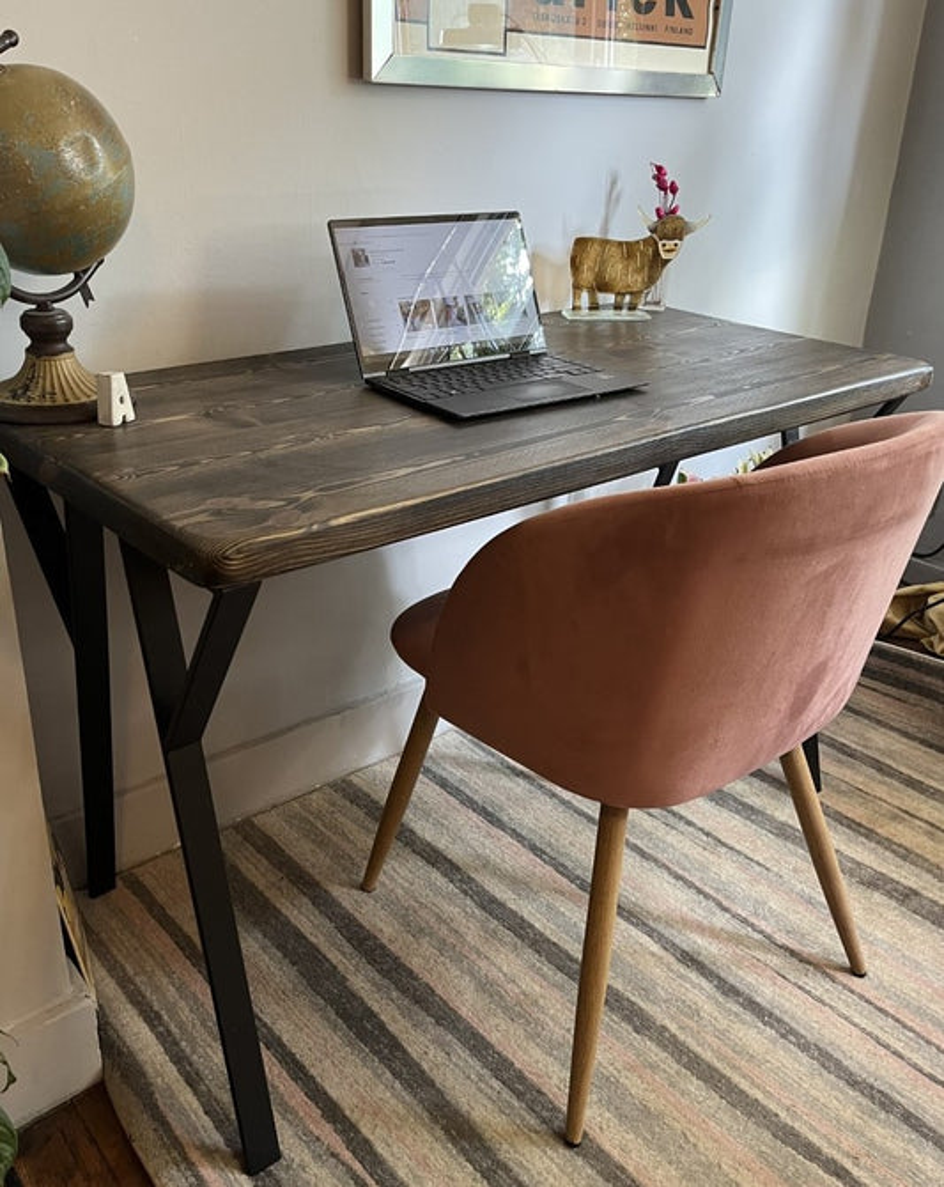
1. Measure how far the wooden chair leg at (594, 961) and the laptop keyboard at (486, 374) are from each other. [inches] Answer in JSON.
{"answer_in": 29.4}
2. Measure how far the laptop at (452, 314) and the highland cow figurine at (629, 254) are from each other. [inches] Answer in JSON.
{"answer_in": 15.8}
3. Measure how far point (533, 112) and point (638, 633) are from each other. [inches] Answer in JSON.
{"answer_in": 39.6}
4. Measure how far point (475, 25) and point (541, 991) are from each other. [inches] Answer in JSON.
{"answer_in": 51.2}
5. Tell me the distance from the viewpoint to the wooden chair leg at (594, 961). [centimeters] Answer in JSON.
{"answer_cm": 196.2}
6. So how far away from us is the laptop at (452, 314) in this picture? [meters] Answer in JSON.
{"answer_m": 2.198}
